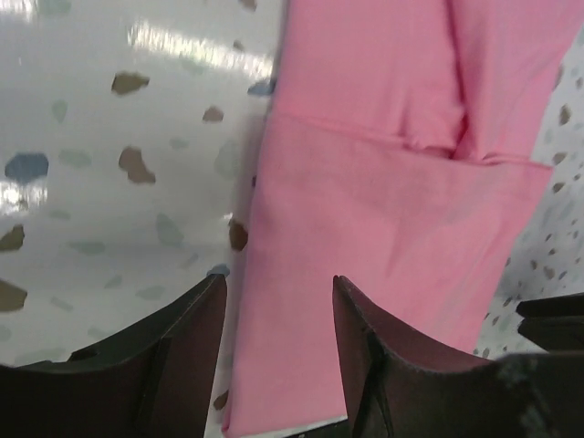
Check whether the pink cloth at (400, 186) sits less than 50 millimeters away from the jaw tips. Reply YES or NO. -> NO.
